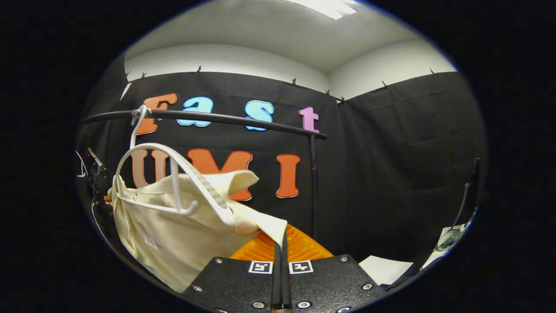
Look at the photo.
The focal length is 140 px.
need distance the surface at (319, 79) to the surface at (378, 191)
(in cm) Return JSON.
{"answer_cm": 238.7}

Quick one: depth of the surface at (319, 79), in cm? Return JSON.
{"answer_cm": 214.4}

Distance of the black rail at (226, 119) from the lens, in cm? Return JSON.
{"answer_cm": 24.3}

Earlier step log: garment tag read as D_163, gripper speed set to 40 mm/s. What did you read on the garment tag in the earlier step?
D_163

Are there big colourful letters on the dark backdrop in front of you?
Yes, there are.

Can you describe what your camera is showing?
A fisheye view shows a cream garment and a white hanger by a black rack, with colourful letters reading 'Fast UMI' on a black backdrop and a gripper at the bottom.

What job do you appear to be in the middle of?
I seem to be handling a cream garment on a white hanger at a clothes rack.

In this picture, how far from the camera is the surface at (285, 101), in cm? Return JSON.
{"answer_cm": 101.0}

